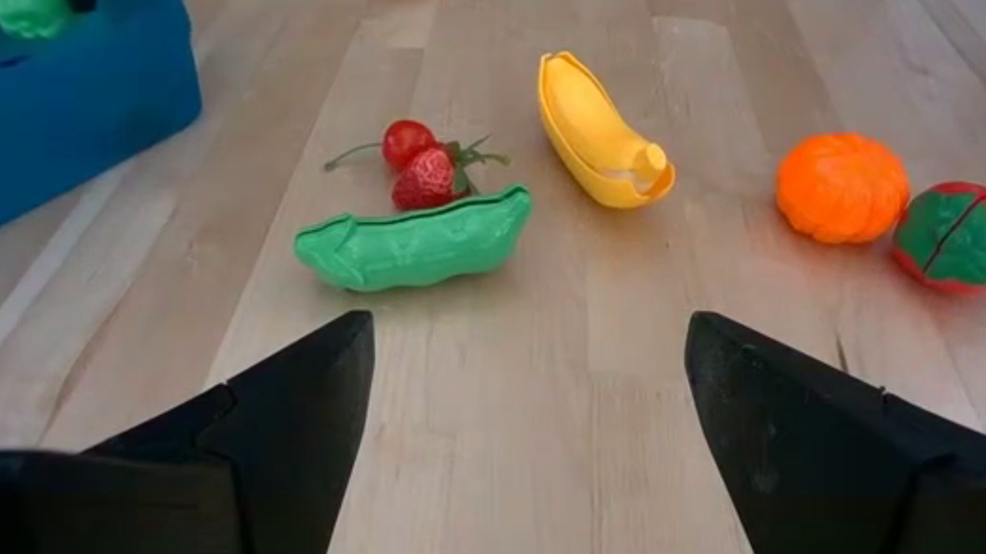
Operator: Determine the left-right offset of the pea pod located at (x=408, y=249) from the fingertips.
Robot: left: 3.6 cm
Operator: Must the end effector translate rightward to align with the orange pumpkin? Reply YES or NO.
Robot: YES
Operator: distance from camera to the pea pod located at (x=408, y=249)?
Robot: 22.8 cm
